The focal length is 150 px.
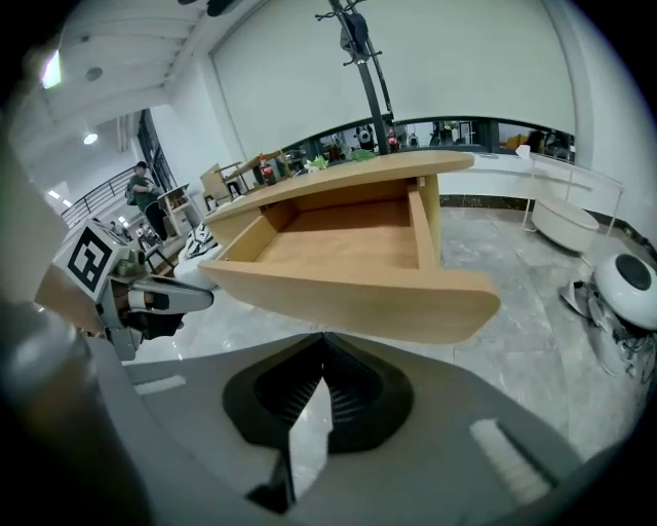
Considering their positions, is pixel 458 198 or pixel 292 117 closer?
pixel 458 198

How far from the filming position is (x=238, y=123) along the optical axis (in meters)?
1.409

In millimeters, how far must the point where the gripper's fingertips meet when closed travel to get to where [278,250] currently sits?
258

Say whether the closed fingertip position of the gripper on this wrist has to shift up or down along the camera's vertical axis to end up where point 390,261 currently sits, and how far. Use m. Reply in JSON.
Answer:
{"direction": "up", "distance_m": 0.044}

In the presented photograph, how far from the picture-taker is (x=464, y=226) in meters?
0.741

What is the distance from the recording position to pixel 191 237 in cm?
103.6

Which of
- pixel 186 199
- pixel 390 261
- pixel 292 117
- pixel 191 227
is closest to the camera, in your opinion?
pixel 390 261

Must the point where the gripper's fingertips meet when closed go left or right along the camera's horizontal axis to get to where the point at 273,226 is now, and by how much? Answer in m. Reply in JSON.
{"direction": "left", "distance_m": 0.129}

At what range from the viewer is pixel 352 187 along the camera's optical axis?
352 mm

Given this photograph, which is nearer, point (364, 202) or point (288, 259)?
point (288, 259)

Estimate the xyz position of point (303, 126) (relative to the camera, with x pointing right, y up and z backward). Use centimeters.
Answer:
(-21.2, 122.6, -122.6)

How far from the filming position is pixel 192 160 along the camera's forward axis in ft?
6.046

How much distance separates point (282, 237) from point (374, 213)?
0.223 m

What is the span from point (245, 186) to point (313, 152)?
830mm

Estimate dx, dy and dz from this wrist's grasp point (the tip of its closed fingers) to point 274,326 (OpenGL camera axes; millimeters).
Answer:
(-197, -231, -467)

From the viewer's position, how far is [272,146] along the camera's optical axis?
4.830 feet

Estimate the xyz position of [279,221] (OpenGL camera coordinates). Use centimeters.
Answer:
(-12.6, 9.3, -41.2)

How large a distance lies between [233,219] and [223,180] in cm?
126.2

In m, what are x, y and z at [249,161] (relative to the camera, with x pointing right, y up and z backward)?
(-0.582, 0.720, -1.022)

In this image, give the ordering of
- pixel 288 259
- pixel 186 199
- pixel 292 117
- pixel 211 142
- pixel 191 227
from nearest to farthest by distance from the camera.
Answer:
pixel 288 259 → pixel 292 117 → pixel 211 142 → pixel 186 199 → pixel 191 227

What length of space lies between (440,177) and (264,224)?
119.2 centimetres

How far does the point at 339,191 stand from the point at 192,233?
1313mm

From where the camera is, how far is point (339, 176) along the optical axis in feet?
0.807

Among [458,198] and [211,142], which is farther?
[211,142]

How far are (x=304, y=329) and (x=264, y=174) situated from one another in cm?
77.1

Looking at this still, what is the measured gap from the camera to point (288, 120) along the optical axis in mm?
1227

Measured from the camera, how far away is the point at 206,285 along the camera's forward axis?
35.40 inches
